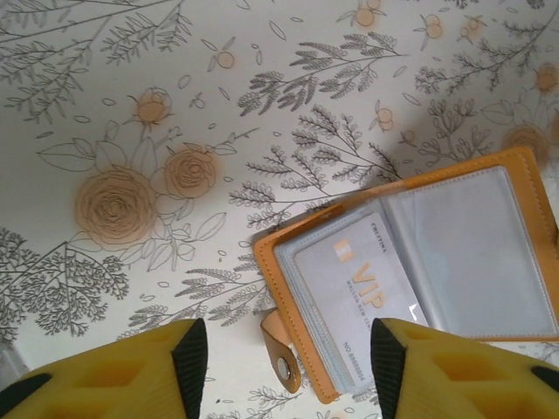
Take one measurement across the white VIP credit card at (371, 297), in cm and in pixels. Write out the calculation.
True size: about 5.5 cm
Opposite edges: (323, 319), (408, 281)
Size in pixels = sqrt((408 - 323)^2 + (319 - 281)^2) = 93 px
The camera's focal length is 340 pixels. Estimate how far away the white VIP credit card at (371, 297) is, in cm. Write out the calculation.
Depth = focal length * true size / size in pixels = 340 * 5.5 / 93 = 20.1 cm
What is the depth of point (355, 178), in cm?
20.4
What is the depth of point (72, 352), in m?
0.171
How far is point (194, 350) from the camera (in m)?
0.082
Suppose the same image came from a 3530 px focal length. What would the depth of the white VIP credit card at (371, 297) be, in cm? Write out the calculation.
Depth = focal length * true size / size in pixels = 3530 * 5.5 / 93 = 208.8 cm
